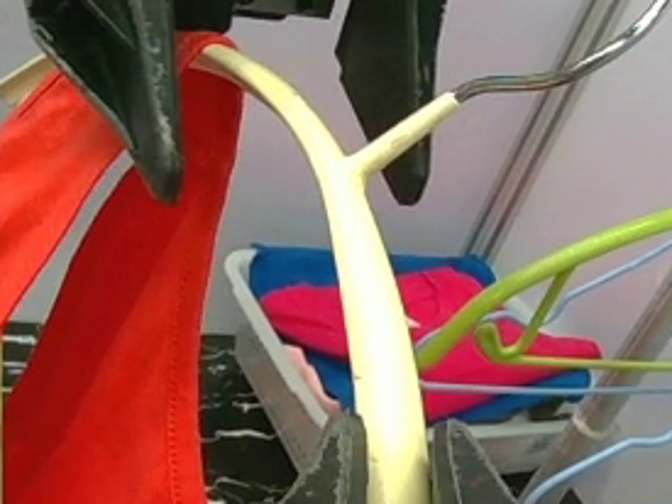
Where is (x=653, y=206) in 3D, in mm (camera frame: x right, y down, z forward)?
(309, -44, 911)

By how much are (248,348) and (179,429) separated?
2.023ft

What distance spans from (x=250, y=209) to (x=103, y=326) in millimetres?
685

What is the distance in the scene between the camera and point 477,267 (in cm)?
106.9

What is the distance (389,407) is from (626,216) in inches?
33.45

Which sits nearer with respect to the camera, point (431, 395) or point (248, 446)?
point (431, 395)

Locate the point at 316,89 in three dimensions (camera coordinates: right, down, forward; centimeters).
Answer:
(-1.7, -15.5, 93.9)

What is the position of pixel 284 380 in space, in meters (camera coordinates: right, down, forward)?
(-0.042, 0.110, 0.815)

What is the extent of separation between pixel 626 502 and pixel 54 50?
31.12 inches

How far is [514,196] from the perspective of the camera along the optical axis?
1081mm

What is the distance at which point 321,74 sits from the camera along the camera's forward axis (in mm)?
933

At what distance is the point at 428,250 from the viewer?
3.628ft

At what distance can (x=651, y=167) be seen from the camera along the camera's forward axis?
3.017 ft

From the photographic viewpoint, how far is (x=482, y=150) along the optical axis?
1051 mm

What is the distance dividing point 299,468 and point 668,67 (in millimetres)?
516

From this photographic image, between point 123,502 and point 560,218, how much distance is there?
2.636 ft

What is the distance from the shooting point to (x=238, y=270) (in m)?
0.90

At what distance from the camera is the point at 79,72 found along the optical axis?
0.827 ft

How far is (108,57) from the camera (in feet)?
0.81
